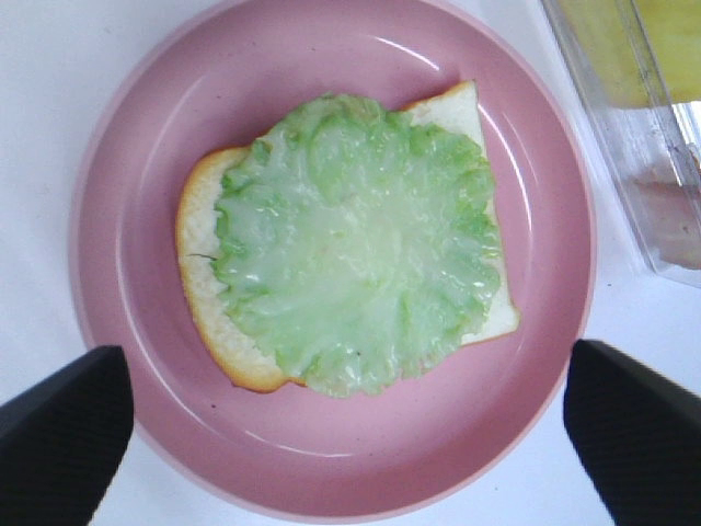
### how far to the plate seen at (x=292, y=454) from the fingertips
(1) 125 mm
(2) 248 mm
(1) 125 mm

